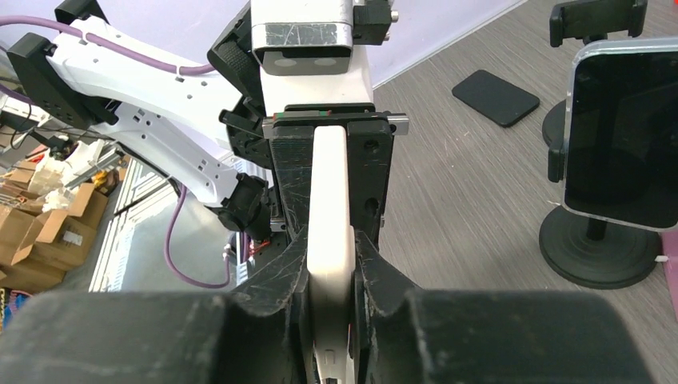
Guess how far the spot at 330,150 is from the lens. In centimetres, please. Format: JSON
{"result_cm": 12.0}
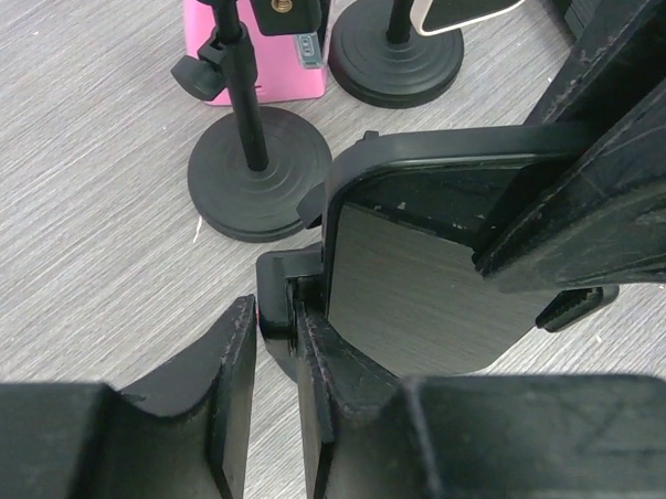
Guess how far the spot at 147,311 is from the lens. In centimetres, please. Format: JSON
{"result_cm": 33.6}
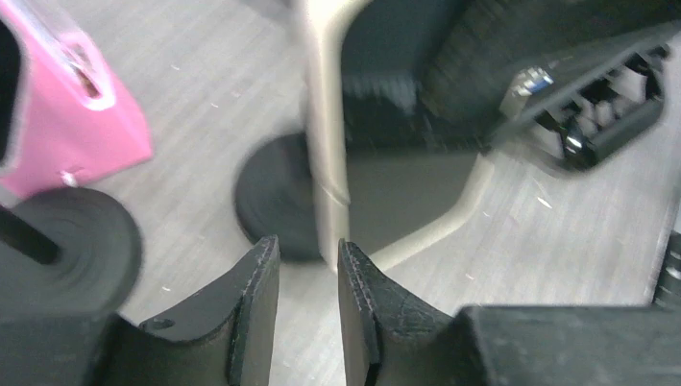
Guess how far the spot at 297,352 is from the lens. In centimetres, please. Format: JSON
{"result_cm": 28.0}
